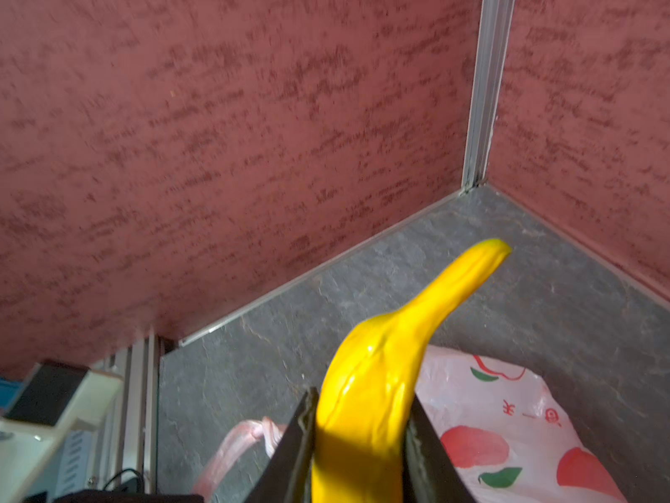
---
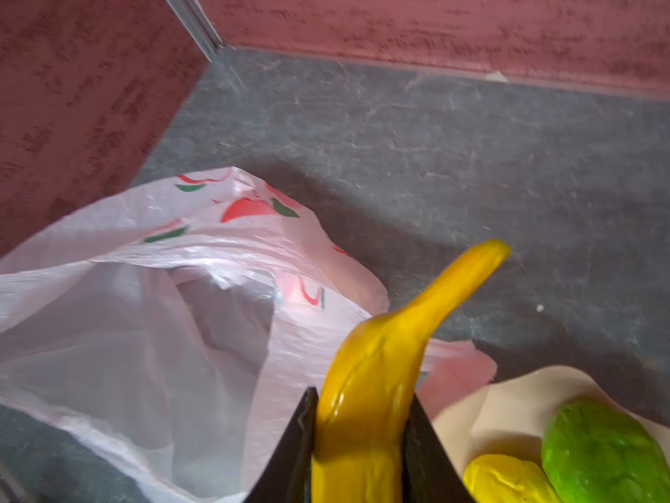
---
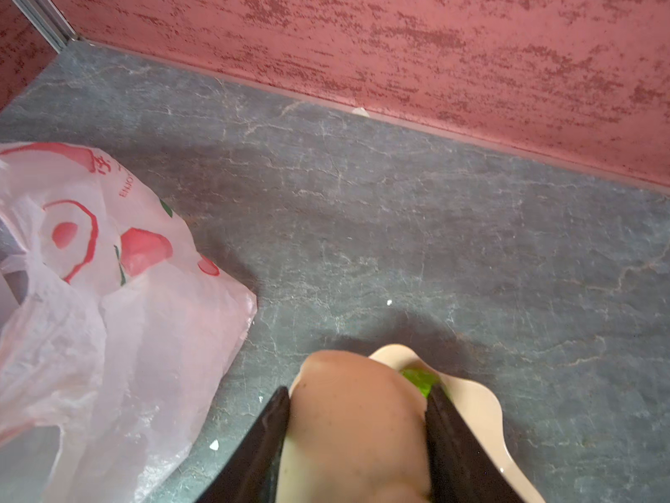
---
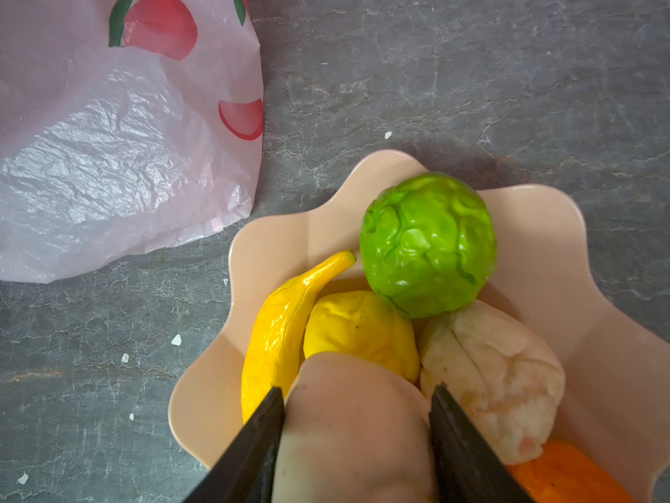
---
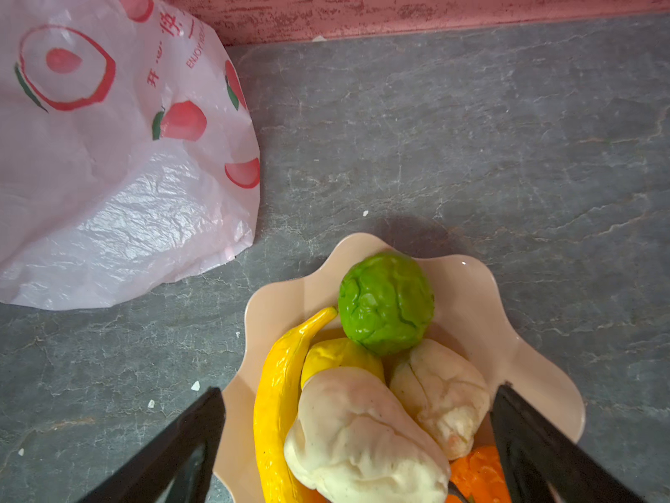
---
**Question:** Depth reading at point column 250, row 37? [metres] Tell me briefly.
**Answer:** Close to 0.476 m.

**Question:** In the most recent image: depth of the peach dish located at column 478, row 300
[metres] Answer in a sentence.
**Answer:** The peach dish located at column 478, row 300 sits about 0.209 m away.

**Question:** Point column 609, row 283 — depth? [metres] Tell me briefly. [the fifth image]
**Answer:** Maybe 0.239 m.

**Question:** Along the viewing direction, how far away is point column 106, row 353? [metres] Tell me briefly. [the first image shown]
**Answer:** Somewhere near 0.536 m.

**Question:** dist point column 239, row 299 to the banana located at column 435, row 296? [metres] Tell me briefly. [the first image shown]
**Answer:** Roughly 0.552 m in a straight line.

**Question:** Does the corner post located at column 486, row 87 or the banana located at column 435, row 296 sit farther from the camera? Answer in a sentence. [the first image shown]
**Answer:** It's the corner post.

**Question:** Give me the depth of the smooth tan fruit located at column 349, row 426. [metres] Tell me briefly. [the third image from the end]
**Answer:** Around 0.083 m.

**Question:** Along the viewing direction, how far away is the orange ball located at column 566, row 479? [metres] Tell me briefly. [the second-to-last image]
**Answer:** About 0.113 m.

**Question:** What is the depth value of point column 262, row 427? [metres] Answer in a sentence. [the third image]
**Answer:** Point column 262, row 427 sits about 0.078 m away.

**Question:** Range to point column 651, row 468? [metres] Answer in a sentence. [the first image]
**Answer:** It's about 0.279 m away.

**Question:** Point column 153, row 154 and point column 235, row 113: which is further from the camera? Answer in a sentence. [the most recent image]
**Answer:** That's point column 235, row 113.

